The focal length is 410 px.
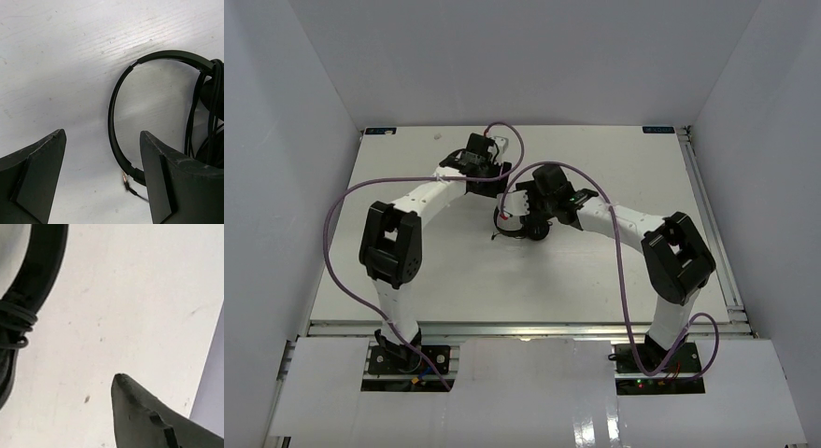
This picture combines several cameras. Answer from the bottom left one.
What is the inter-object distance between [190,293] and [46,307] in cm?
19.3

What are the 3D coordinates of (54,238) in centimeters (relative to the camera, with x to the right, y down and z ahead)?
(-3.2, -5.4, 22.2)

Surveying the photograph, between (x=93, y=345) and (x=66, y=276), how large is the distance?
0.072 meters

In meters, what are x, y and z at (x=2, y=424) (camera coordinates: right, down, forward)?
(-0.077, 0.063, 0.283)

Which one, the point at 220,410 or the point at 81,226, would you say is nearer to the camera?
the point at 81,226

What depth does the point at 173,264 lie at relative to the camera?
0.380 m

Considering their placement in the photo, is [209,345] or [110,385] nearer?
[110,385]

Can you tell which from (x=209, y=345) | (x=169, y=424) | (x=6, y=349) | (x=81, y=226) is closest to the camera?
(x=169, y=424)

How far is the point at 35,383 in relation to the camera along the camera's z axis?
0.965 feet

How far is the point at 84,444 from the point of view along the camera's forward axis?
1.238 ft

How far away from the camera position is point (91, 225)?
28.1cm

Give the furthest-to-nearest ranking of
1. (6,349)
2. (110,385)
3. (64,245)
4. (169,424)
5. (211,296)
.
1. (211,296)
2. (110,385)
3. (64,245)
4. (6,349)
5. (169,424)

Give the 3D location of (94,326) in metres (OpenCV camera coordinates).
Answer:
(-0.014, -0.008, 0.324)

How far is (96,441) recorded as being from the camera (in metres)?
0.392

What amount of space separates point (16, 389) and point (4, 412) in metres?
0.019

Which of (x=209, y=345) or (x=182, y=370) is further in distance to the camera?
(x=209, y=345)

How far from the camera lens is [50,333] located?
28.8 centimetres

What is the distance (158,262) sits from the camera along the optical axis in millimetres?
360

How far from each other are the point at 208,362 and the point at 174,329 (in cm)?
12.2

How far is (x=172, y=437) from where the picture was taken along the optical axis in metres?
0.090

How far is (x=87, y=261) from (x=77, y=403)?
12.4 centimetres

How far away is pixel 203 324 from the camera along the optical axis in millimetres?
478

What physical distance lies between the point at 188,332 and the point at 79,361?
0.169 meters
